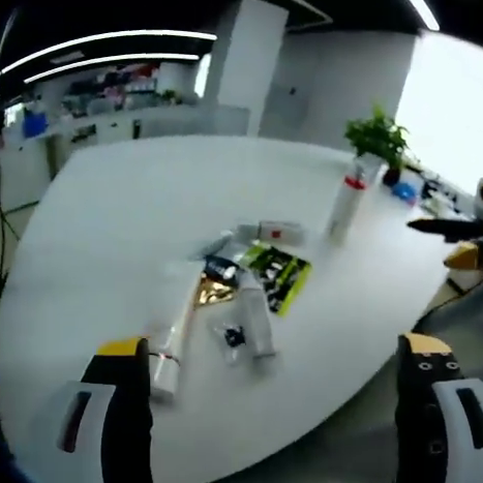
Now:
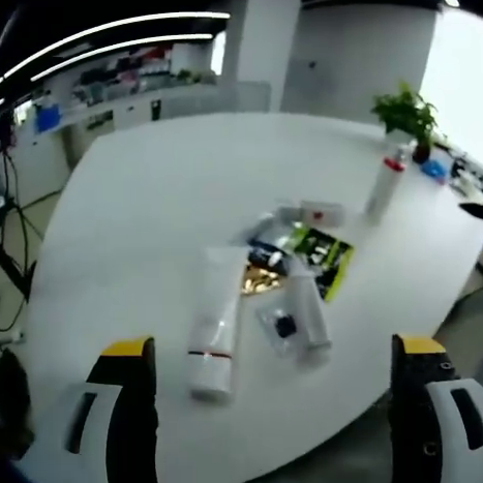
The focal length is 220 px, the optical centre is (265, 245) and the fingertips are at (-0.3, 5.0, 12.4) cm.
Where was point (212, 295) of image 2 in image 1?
[166, 305]
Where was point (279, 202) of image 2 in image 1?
[240, 221]
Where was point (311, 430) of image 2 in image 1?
[263, 440]
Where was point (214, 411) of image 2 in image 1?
[167, 414]
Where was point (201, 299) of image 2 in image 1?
[155, 307]
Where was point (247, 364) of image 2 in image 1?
[196, 371]
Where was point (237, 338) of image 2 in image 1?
[186, 346]
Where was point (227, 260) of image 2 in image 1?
[183, 273]
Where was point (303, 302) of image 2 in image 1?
[252, 313]
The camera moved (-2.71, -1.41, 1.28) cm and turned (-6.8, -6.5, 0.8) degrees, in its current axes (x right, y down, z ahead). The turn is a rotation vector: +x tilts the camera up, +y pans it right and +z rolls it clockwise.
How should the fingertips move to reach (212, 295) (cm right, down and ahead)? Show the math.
In image 1: (166, 305)
Lens distortion: too large to triangulate
Depth by eye ~ 22.4 cm
Right of the camera ~ -5.7 cm
Down from the camera ~ 5.3 cm
Offset = (right, down, depth) - fingertips = (-5.7, 5.3, 22.4) - (-0.3, 5.0, 12.4) = (-5.4, 0.3, 10.0) cm
Between the fingers? no
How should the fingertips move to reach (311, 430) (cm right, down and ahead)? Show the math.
In image 1: (263, 440)
Lens distortion: significant, but it mostly cancels in the depth
With the camera's turn undone = (263, 440) rotated by (6.8, 6.5, -0.8) degrees = (289, 398)
Shift in y = 398 - 430 = -32 px
Pixels from centre = 398 - 245 = 153 px
Depth = (focal length * move down - pixels from centre * move ahead) / shift = (220 * (-1.41) - 153 * 1.28) / (-32) = (-310.2 - 195.84) / (-32) = -506.04 / (-32) = 15.8 cm
Right of the camera ~ 4.6 cm
Down from the camera ~ 18.6 cm
Offset = (right, down, depth) - fingertips = (4.6, 18.6, 15.8) - (-0.3, 5.0, 12.4) = (4.9, 13.6, 3.4) cm
Between the fingers? no
